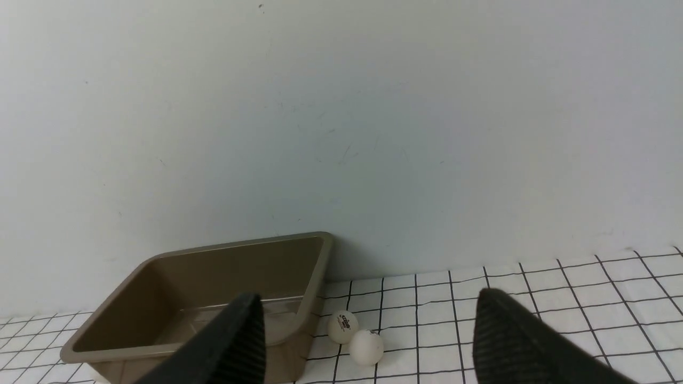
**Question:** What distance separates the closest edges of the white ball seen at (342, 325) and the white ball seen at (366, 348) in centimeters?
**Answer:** 2.3 centimeters

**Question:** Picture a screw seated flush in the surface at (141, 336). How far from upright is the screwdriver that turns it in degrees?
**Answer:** 88°

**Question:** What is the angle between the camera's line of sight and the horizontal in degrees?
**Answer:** 23°

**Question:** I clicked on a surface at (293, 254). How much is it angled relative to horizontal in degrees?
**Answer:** 85°

